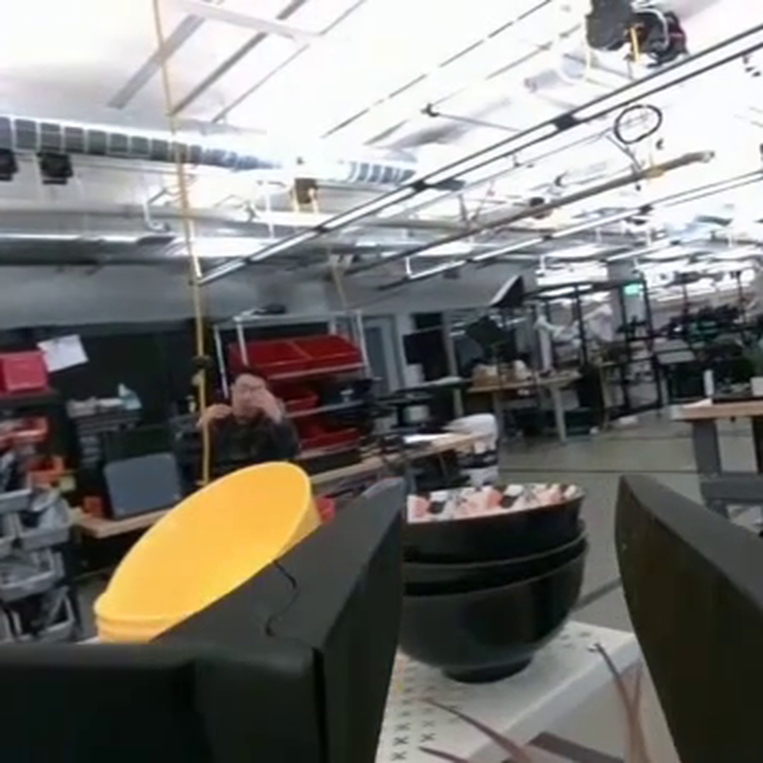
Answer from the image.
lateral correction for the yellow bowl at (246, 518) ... left
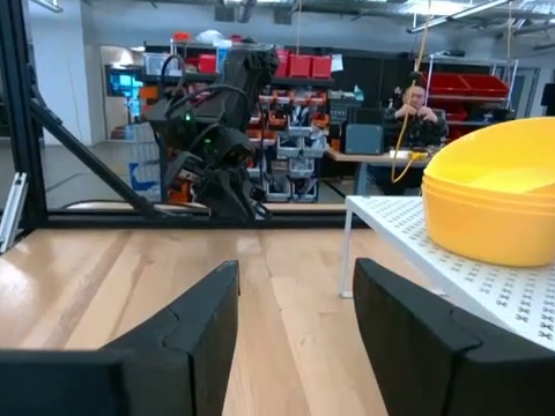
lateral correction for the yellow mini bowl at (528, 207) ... right
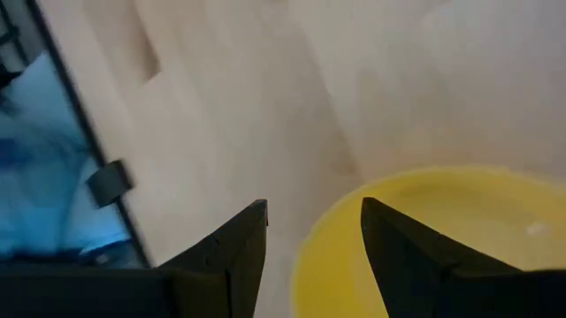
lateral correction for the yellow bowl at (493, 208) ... right
